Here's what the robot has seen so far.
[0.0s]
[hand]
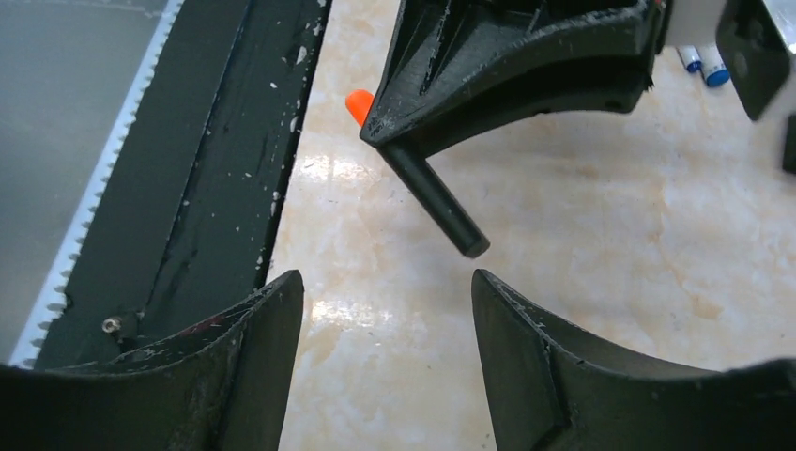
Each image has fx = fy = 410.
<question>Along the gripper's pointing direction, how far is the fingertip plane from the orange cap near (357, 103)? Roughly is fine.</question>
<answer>Around 107 millimetres forward.</answer>
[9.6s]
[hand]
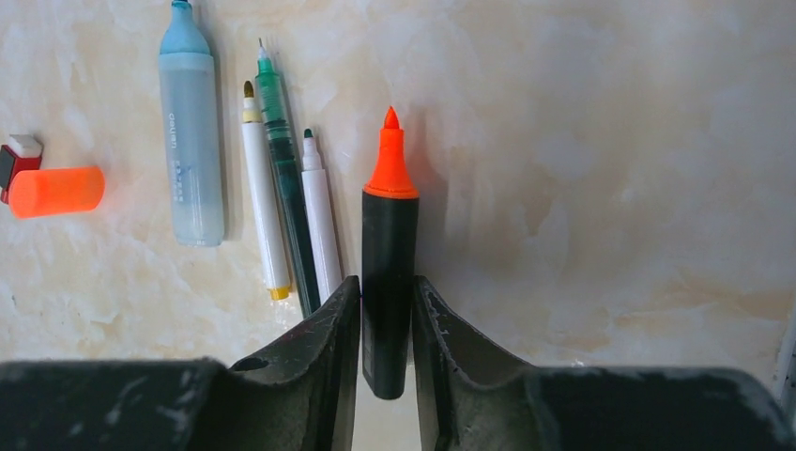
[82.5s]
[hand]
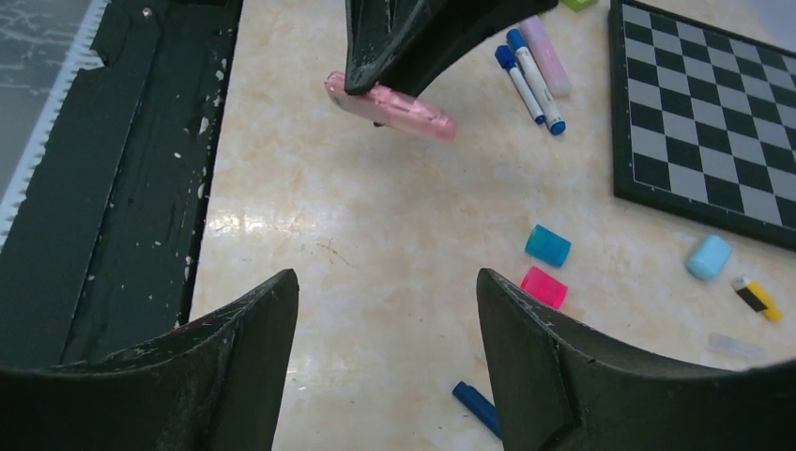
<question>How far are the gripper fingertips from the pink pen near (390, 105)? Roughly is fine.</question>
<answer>Looks like 95 millimetres.</answer>
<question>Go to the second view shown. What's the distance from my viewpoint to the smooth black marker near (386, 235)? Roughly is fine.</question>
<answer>Roughly 131 millimetres from the viewpoint.</answer>
